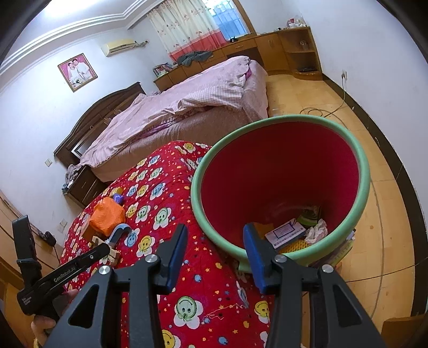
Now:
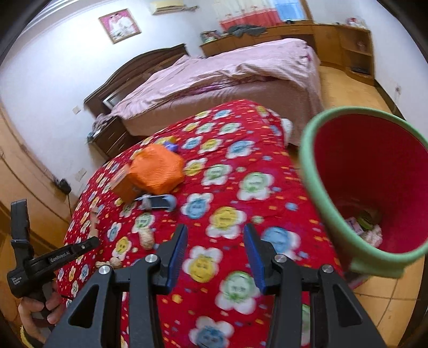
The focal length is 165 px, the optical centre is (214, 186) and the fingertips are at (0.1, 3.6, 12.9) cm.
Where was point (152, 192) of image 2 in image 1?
[104, 234]
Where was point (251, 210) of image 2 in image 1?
[158, 236]
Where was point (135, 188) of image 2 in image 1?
[97, 232]
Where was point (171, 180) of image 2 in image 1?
[115, 224]
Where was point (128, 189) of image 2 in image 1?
[92, 234]
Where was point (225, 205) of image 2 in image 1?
[146, 235]
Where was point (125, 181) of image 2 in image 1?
[88, 228]
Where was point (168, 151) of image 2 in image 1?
[113, 202]
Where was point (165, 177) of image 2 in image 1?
[111, 222]
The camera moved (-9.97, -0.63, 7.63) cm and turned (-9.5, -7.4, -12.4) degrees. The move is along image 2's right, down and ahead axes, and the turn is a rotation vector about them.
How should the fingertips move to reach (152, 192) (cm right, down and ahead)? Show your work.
Same point in image 1: (104, 234)
Lens distortion: too large to triangulate
Depth ≈ 22.3 cm
Right of the camera ≈ -8.8 cm
Down from the camera ≈ 0.9 cm
From the fingertips = (right, down, depth) - fingertips = (-8.8, 0.9, 22.3) - (0.1, 3.6, 12.9) = (-8.9, -2.7, 9.4) cm
Would closing now pinch that exact spot? no
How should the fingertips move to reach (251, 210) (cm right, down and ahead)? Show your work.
Same point in image 1: (158, 236)
Lens distortion: too large to triangulate
Depth ≈ 16.5 cm
Right of the camera = (x - centre x) * depth / focal length = (251 - 214) * 16.5 / 165 = 3.7 cm
Down from the camera = (y - centre y) * depth / focal length = (210 - 186) * 16.5 / 165 = 2.4 cm
From the fingertips = (right, down, depth) - fingertips = (3.7, 2.4, 16.5) - (0.1, 3.6, 12.9) = (3.6, -1.2, 3.6) cm
Would closing now pinch that exact spot? no
